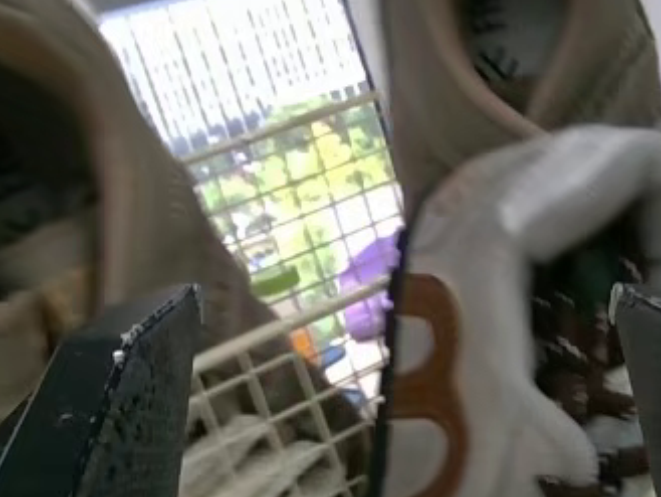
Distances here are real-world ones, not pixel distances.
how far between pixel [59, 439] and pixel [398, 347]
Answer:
104 millimetres.
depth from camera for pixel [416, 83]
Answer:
199 millimetres.
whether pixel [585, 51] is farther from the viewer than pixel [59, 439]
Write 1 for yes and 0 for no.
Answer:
1
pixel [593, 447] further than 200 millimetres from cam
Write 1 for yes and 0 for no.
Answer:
0
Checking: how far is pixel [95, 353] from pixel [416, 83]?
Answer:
140 millimetres.
